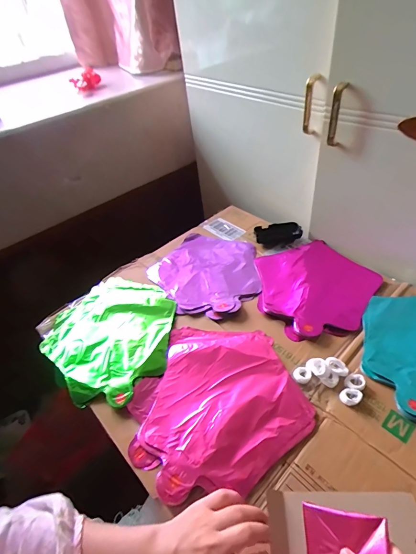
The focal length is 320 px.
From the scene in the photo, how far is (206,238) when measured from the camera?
81.8 cm

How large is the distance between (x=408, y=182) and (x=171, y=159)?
1.078 m

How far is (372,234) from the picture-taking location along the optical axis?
657 mm

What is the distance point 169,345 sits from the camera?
1.866 ft

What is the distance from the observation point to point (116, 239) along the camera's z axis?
1.029 metres

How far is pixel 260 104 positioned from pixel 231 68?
2.569 ft

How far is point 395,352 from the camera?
1.696 ft

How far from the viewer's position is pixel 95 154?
106.4 centimetres

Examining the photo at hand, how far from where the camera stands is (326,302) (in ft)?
1.981

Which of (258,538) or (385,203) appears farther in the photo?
(385,203)

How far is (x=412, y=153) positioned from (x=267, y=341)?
42.6cm

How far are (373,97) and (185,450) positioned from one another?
27.05 inches

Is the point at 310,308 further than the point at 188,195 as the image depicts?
No

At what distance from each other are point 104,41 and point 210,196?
1073 mm

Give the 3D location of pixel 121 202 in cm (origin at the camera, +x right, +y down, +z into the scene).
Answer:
(-28.2, -24.5, 103.7)

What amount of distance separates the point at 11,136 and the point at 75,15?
1.270 metres

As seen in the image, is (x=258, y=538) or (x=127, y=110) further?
(x=127, y=110)

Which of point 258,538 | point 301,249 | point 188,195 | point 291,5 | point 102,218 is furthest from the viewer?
point 291,5

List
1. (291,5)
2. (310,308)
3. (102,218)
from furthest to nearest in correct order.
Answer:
(291,5) → (102,218) → (310,308)

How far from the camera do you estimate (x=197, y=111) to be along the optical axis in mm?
1020

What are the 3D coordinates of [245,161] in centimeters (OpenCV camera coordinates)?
(13.8, -43.2, 118.0)

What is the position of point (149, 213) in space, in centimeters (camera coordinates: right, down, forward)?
(-19.7, -21.5, 106.5)

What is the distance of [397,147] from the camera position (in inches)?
22.43
